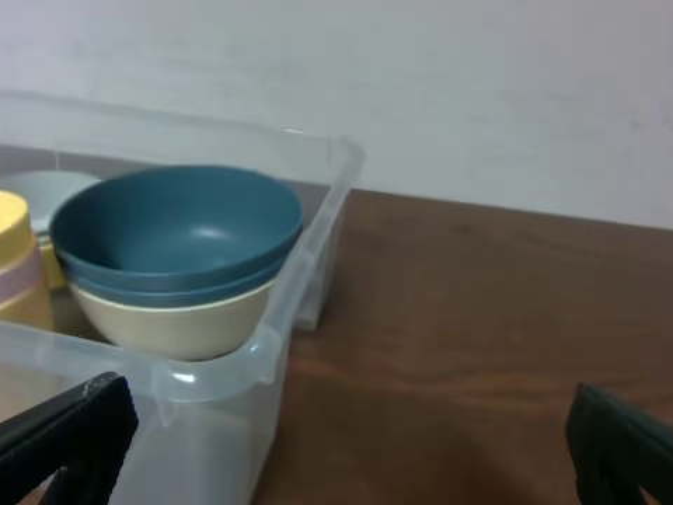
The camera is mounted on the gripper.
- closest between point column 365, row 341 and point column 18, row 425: Point column 18, row 425
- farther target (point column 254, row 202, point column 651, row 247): Point column 651, row 247
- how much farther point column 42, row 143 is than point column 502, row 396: 89 millimeters
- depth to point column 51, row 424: 77 millimeters
